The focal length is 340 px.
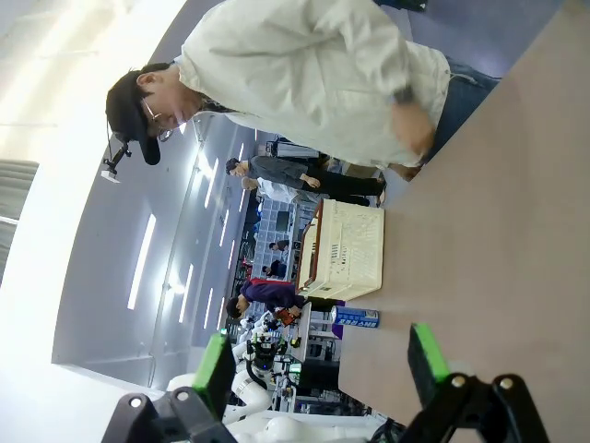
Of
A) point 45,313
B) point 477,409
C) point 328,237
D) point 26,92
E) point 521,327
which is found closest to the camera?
point 477,409

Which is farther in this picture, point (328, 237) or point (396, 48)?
point (328, 237)

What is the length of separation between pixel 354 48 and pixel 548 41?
1.117ft

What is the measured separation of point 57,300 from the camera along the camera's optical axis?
1.77 m

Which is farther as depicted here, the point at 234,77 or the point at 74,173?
the point at 74,173

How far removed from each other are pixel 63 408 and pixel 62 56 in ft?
9.97

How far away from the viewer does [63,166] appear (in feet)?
7.05

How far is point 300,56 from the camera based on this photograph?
59.7 cm

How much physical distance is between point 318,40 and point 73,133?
8.208ft

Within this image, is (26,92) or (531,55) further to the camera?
(26,92)

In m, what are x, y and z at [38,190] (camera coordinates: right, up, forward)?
(-1.884, 0.313, 2.047)

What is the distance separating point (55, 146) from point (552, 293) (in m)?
2.97

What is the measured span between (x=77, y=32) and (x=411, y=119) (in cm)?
354.2

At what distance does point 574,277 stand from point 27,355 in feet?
7.92

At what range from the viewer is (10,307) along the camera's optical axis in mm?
1652

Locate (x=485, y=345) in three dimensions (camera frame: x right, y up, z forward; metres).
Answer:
(0.304, -0.174, 0.434)

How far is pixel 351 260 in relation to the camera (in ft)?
3.12

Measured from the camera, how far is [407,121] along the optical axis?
63.6 cm

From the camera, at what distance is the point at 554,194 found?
1.064 ft

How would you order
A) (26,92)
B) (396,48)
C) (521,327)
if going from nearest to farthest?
1. (521,327)
2. (396,48)
3. (26,92)

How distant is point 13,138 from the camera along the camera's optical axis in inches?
88.11

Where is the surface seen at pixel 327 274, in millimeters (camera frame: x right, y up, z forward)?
(114, -119, 930)

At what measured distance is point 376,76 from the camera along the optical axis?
55.3cm
